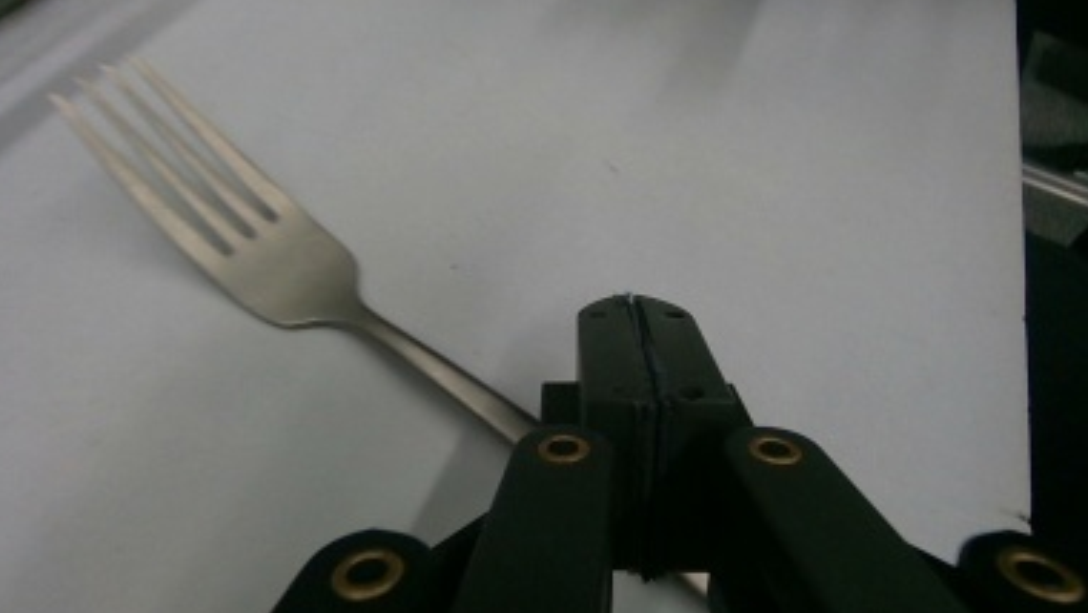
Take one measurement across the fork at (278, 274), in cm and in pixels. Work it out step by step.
Real size ≈ 2.4 cm
Edge pixels: (247, 309), (323, 226)
Size in the image = √((323 - 247)² + (309 - 226)²) = 113 px
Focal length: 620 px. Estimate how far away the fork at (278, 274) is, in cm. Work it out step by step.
Distance from the camera = focal length · real size / size in the image = 620 · 2.4 / 113 = 13.2 cm
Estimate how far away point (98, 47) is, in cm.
15.8
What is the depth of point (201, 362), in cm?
12.0
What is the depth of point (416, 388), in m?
0.123
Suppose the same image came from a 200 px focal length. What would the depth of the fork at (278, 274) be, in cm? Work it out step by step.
Distance from the camera = focal length · real size / size in the image = 200 · 2.4 / 113 = 4.2 cm
